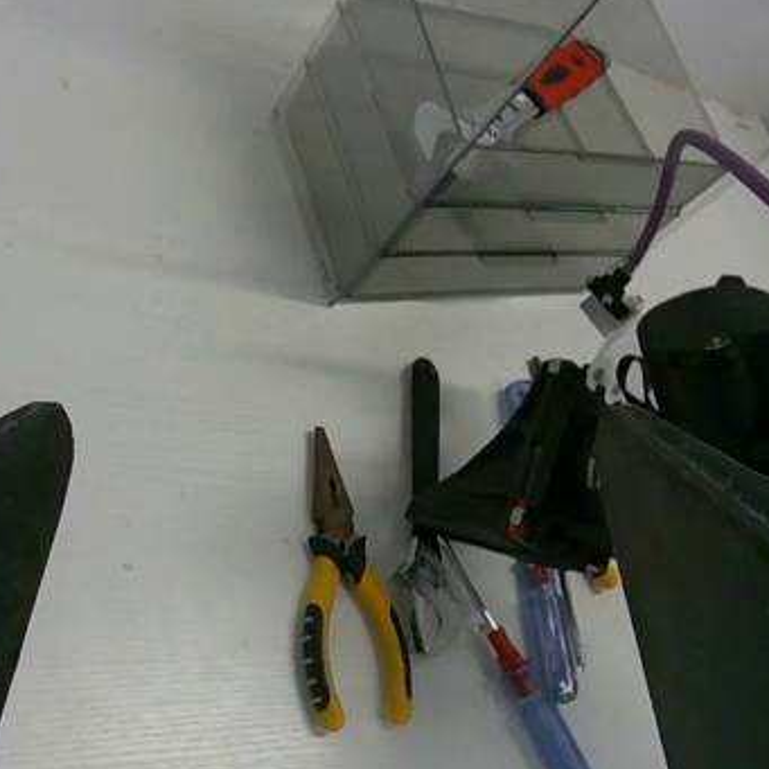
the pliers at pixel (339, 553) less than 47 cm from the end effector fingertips Yes.
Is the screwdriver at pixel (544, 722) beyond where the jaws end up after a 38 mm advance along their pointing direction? Yes.
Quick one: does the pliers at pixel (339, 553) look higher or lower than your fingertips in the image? Lower.
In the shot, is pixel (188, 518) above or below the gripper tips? Below.
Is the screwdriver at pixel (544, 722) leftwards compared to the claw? No.
